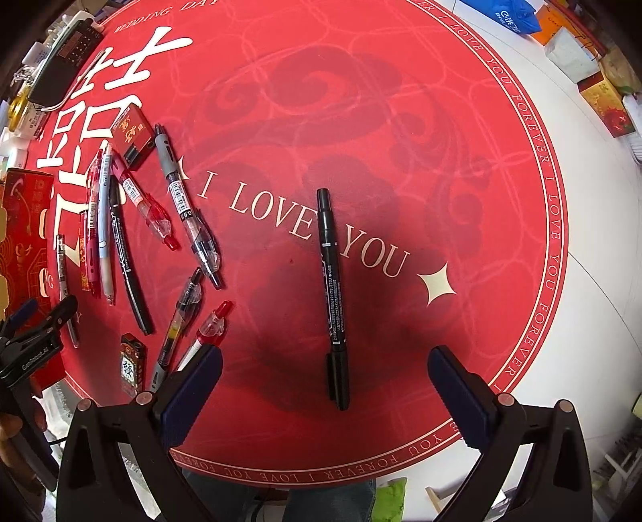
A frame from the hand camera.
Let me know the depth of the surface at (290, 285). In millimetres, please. 149 millimetres
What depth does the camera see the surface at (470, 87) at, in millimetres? 124 millimetres
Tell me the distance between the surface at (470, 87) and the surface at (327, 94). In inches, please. 4.5 inches
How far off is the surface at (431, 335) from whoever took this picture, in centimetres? 14.8 centimetres
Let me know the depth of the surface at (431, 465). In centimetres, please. 16.3 centimetres
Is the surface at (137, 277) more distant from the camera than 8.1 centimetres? yes
